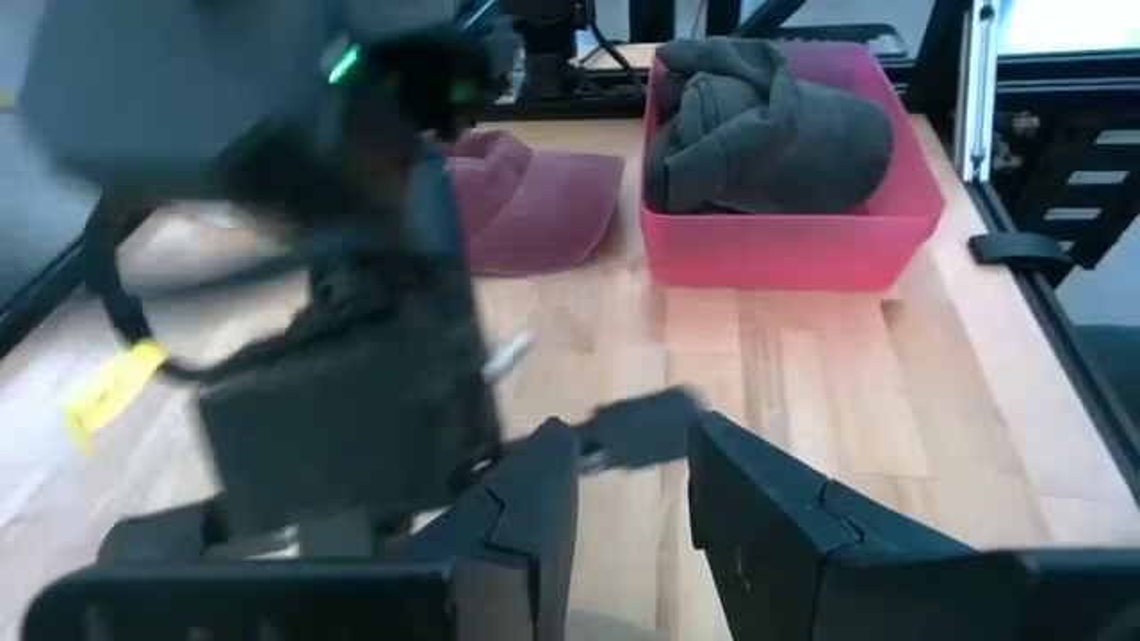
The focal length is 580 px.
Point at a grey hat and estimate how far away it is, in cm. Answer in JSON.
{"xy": [777, 145], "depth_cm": 38.9}
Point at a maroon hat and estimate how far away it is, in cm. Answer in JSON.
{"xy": [537, 194], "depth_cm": 43.8}
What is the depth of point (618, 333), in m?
0.392
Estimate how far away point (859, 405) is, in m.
0.336
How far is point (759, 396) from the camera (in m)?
0.347
